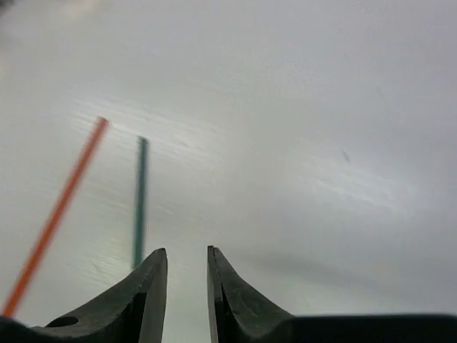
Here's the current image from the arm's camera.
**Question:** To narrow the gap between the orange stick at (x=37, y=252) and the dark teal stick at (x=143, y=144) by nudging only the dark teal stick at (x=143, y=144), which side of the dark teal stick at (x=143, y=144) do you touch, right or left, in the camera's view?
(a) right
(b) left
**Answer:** (a) right

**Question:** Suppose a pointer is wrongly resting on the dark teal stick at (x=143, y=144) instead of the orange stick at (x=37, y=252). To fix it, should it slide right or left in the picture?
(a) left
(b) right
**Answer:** (a) left

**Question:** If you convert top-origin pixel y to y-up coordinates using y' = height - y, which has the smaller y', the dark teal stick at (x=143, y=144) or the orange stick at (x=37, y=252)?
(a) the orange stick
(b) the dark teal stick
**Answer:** (a) the orange stick

